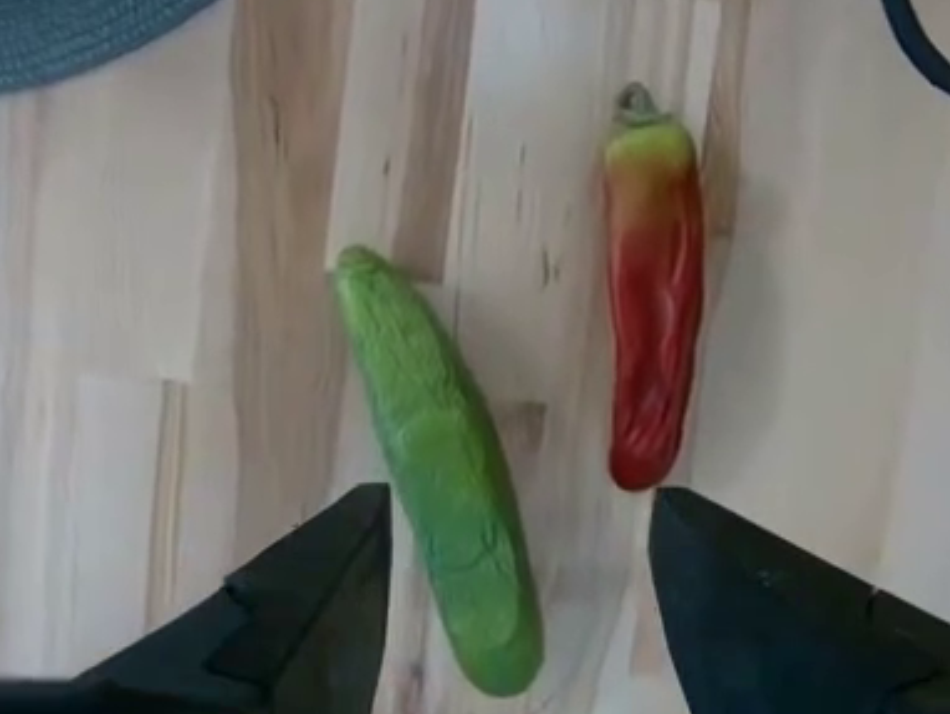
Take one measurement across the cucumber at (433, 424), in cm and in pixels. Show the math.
Physical size ≈ 16.1 cm
Opposite edges: (376, 251), (522, 690)
Size in the image = √((522 − 376)² + (690 − 251)²) = 463 px
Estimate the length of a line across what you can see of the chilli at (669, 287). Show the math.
Physical size ≈ 3.1 cm
Opposite edges: (610, 287), (702, 287)
Size in the image = 702 − 610 = 92 px
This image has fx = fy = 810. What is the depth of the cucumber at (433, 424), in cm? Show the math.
Depth = focal length × physical size / size in the image = 810 × 16.1 / 463 = 28.2 cm
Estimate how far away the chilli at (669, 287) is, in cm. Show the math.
Depth = focal length × physical size / size in the image = 810 × 3.1 / 92 = 27.3 cm
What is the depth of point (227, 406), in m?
0.302
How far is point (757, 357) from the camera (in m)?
0.296
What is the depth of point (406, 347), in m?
0.269
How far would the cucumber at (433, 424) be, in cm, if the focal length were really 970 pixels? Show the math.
Depth = focal length × physical size / size in the image = 970 × 16.1 / 463 = 33.7 cm
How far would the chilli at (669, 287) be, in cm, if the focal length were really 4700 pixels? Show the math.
Depth = focal length × physical size / size in the image = 4700 × 3.1 / 92 = 158.4 cm
